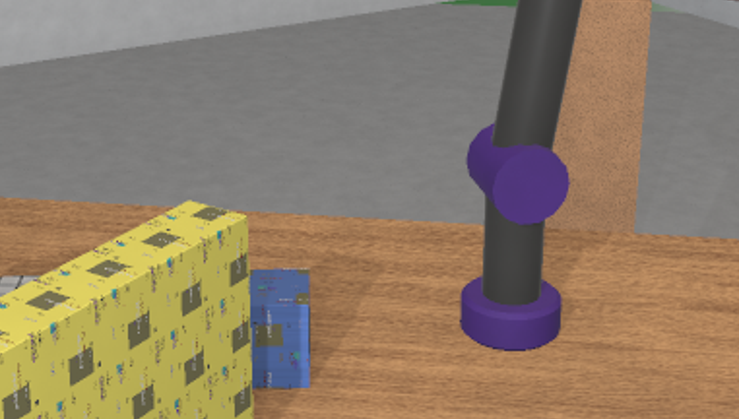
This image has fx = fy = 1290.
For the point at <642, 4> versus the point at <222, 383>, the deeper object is the point at <642, 4>.
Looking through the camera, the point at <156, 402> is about 824 millimetres away.
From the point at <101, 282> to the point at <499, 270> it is 403 millimetres.
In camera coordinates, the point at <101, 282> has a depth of 773 millimetres.
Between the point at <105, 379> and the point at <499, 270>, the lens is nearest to the point at <105, 379>.
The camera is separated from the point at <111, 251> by 813 millimetres.
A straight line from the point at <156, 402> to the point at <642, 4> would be 2184 millimetres long.
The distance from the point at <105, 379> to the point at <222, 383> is 123 millimetres.
